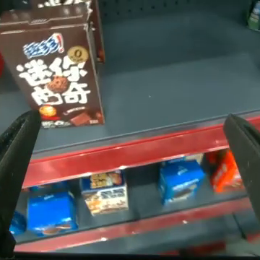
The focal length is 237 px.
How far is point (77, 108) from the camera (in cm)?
29.0
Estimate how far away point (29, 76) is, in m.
0.245
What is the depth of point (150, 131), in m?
0.312
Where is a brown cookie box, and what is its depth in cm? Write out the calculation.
Location: (59, 69)
Opposite edges: (8, 65), (94, 61)
Apparent size = sqrt((94 - 8)**2 + (65 - 61)**2) = 86 px
Physical size ~ 8.6 cm
Distance = focal length * physical size / apparent size = 237 * 8.6 / 86 = 23.7 cm
